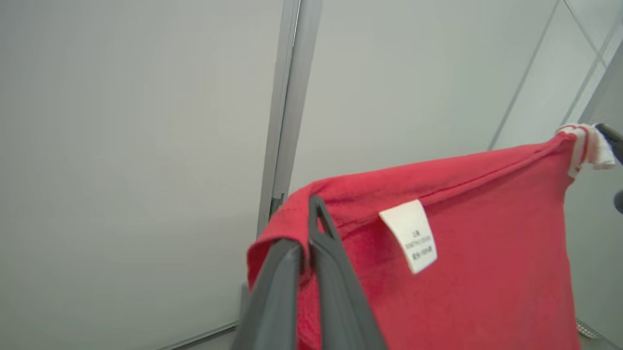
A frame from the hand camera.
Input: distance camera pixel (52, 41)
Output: Roughly 26.6 centimeters from the viewpoint.
